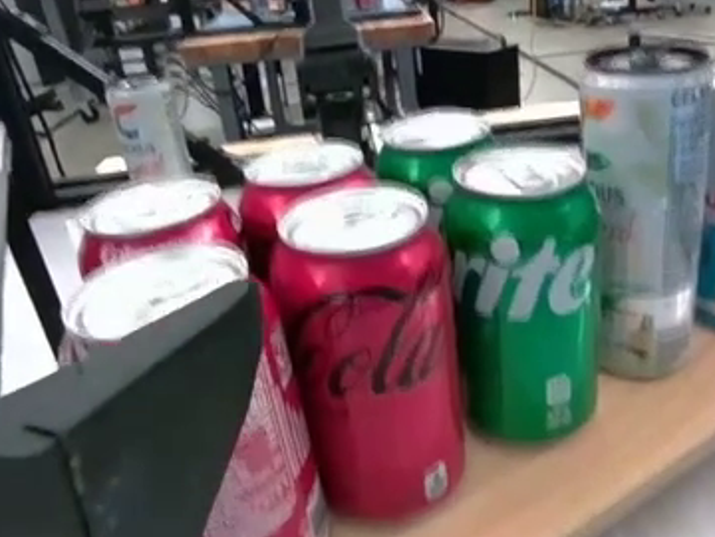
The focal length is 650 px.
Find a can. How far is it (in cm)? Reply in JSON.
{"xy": [521, 217], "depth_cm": 24.7}
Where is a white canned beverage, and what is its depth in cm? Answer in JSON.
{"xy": [644, 90], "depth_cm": 26.8}
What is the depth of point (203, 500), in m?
0.087
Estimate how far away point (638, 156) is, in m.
0.280
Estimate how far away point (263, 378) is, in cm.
20.2
